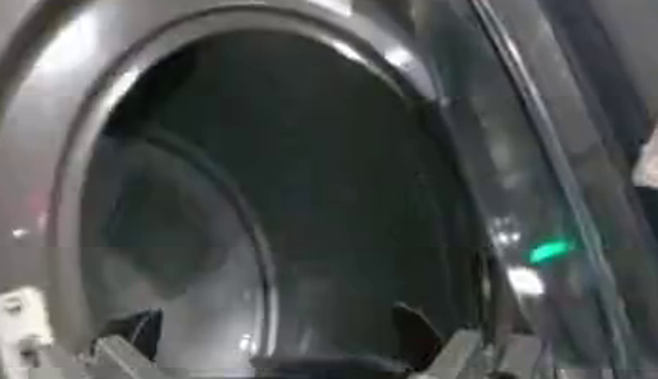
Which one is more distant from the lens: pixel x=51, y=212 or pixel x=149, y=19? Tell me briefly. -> I'd go with pixel x=149, y=19.
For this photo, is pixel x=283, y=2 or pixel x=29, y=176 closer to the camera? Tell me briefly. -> Should be pixel x=29, y=176.
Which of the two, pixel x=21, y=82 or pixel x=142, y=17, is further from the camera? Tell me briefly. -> The farther one is pixel x=142, y=17.
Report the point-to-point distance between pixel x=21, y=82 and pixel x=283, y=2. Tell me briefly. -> Roughly 25.8 cm.
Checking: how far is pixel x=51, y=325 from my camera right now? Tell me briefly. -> That's 40.3 cm.
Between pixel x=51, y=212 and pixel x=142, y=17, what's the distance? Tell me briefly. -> Looks like 17.7 cm.
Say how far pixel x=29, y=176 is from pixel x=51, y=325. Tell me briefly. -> Somewhere around 10.4 cm.
